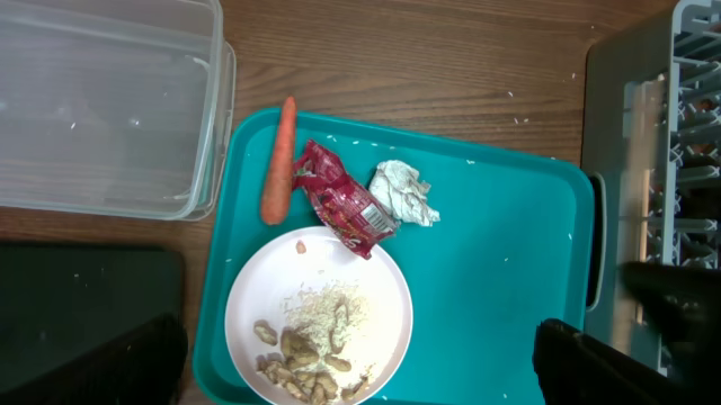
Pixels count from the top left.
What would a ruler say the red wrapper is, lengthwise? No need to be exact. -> 12 cm
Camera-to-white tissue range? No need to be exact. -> 36 cm
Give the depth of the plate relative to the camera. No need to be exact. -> 38 cm
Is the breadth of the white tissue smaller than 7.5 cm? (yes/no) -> yes
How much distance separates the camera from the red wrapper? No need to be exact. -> 38 cm
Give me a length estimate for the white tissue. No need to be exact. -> 8 cm
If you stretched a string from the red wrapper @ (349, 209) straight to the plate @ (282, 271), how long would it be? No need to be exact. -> 9 cm
